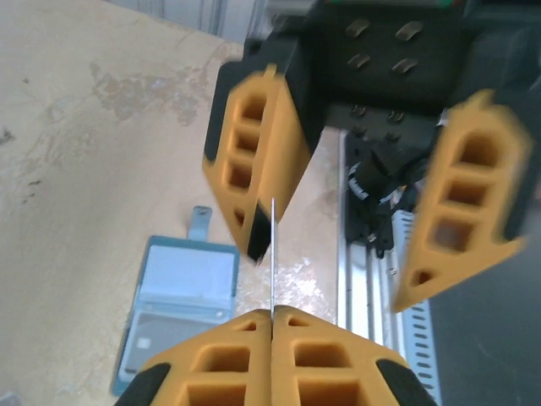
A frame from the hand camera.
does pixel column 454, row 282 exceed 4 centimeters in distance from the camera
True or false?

true

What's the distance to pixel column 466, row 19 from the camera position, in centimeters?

Its depth is about 10 centimeters.

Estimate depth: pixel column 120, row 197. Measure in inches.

I'd estimate 15 inches.

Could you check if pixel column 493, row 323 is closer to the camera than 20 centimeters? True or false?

false

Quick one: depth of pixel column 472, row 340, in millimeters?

423 millimeters from the camera.

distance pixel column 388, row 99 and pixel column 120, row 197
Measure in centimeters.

Close to 35 centimeters.

